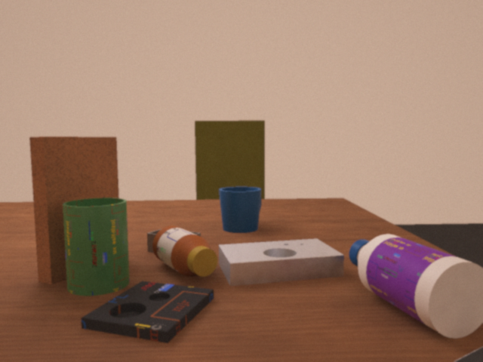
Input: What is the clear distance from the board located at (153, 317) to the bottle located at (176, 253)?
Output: 0.026 meters
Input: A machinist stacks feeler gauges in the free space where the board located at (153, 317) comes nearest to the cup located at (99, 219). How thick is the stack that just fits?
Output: 0.021 meters
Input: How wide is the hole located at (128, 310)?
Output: 0.031 meters
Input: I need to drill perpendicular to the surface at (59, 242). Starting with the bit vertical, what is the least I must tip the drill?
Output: 90°
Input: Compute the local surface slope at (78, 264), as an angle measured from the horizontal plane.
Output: 90°
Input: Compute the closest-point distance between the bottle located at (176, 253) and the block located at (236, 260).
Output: 0.010 meters
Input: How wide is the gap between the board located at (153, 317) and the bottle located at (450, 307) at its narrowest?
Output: 0.140 meters
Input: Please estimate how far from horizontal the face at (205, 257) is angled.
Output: 90°
